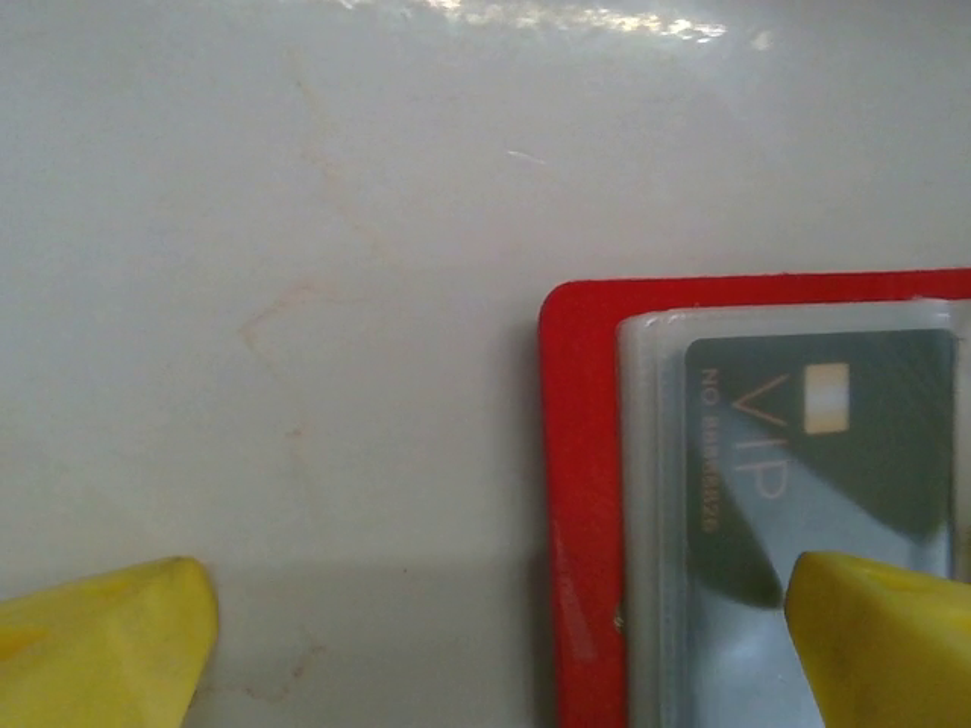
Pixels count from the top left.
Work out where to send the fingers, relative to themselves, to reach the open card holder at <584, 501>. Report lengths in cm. 1.4cm to the right; 1.2cm up; 0.6cm forward.
